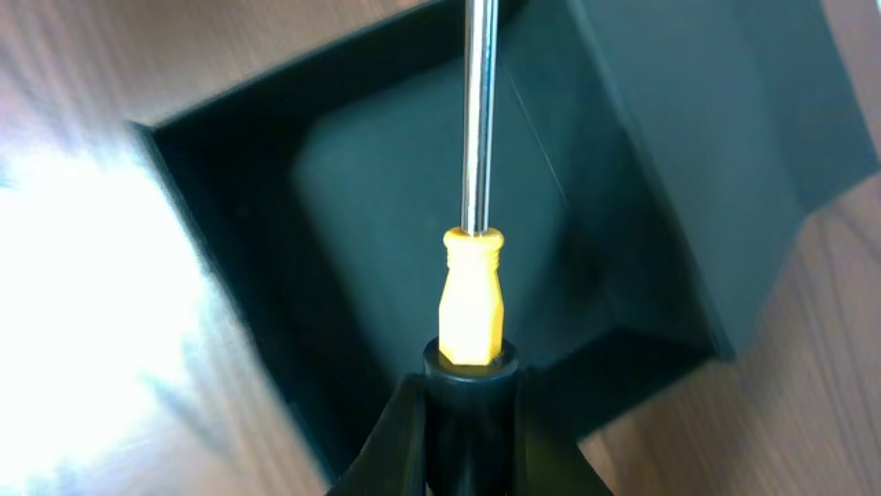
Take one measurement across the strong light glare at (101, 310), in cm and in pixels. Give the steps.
True size: about 14.2 cm
Edge pixels: (101, 171), (101, 449)
Size in pixels = 449 - 171 = 278 px
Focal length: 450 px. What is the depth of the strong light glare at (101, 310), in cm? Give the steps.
Depth = focal length * true size / size in pixels = 450 * 14.2 / 278 = 23.0 cm
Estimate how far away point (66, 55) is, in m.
0.220
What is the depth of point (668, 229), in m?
0.207
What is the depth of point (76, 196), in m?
0.222
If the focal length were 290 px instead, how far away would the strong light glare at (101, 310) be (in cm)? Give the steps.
Depth = focal length * true size / size in pixels = 290 * 14.2 / 278 = 14.8 cm
